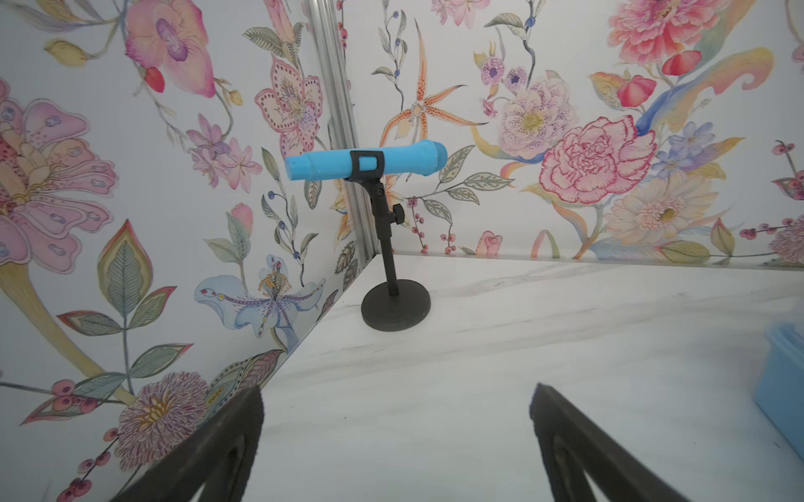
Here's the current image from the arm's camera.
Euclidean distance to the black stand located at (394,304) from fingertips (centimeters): 34.7
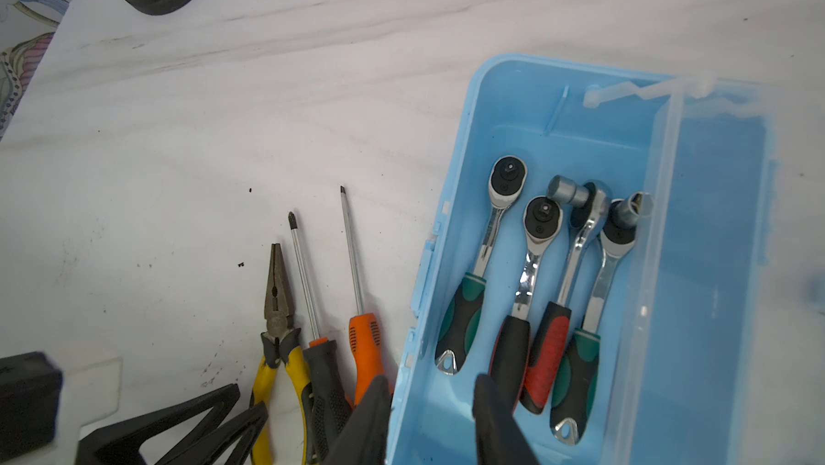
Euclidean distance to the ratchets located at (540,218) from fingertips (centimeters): 15.5
